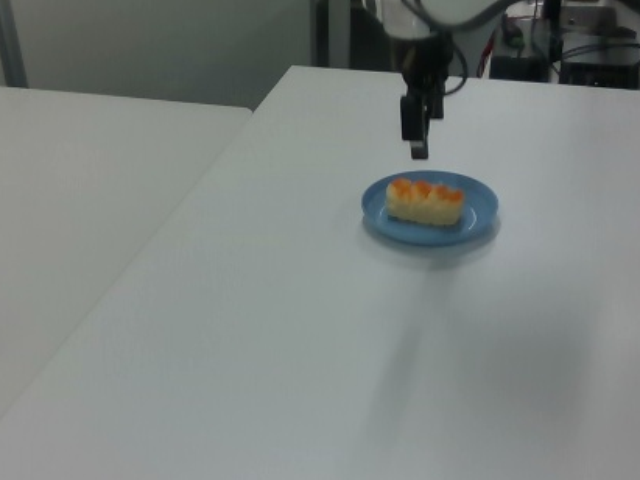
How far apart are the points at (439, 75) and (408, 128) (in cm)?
7.7
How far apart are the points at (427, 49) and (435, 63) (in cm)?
2.3
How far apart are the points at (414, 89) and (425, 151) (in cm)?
8.7
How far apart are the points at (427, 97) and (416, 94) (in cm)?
3.2
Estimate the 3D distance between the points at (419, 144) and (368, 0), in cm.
18.7
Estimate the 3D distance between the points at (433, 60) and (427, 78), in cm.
3.4
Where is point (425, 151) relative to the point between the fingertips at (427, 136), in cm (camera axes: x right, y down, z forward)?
-1.1, 2.8, -4.2
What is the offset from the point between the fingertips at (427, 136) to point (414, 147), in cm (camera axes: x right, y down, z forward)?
-2.6, 2.4, -5.0
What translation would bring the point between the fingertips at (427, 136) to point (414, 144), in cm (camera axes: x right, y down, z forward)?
-2.6, 2.0, -5.2
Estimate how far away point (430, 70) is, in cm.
114.9
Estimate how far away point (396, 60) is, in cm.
116.1
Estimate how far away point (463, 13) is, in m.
0.967
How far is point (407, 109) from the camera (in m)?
1.158
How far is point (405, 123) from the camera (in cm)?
117.0
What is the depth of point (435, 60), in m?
1.142
